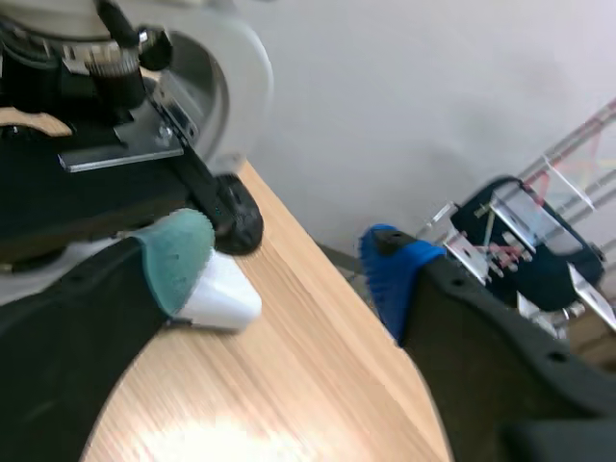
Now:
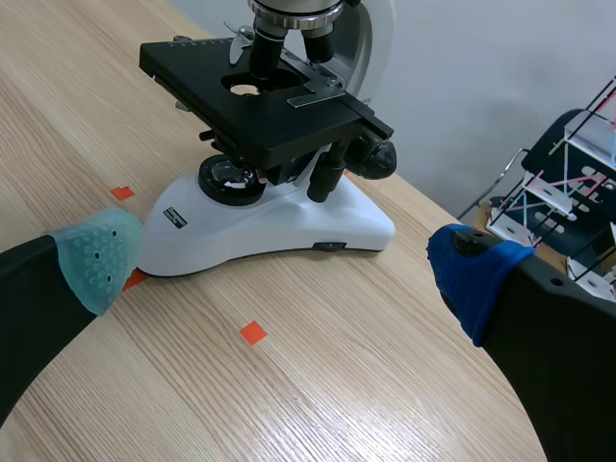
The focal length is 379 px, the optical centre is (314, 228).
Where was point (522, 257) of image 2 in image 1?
on the gripper
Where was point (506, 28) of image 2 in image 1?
[459, 80]
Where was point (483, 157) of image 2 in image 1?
[417, 201]
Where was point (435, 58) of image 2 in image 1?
[386, 92]
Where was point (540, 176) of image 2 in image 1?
[463, 235]
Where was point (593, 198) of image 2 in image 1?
[509, 265]
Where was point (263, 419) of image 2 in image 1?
out of view
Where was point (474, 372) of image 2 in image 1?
out of view
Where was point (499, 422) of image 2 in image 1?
out of view
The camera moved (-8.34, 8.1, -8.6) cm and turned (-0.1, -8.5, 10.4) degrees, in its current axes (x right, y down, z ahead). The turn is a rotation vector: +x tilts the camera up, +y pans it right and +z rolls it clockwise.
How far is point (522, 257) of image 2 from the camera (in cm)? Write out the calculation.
Match in image 1: it moves with the camera, so can't triangulate
Depth ≈ 8.8 cm
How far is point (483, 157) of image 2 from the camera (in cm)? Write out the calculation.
Match in image 1: (417, 201)
Lens distortion: small
With the camera's turn undone = (417, 201) rotated by (0.1, 8.5, -10.4) degrees = (473, 175)
Parallax in y = 175 - 157 = 18 px
Pixels from centre = 175 - 228 = -53 px
Depth = (focal length * move down - pixels from centre * move ahead) / parallax = (379 * 8.1 - (-53) * (-8.6)) / 18 = (3069.9 - 455.8) / 18 = 2614.1 / 18 = 145.2 cm
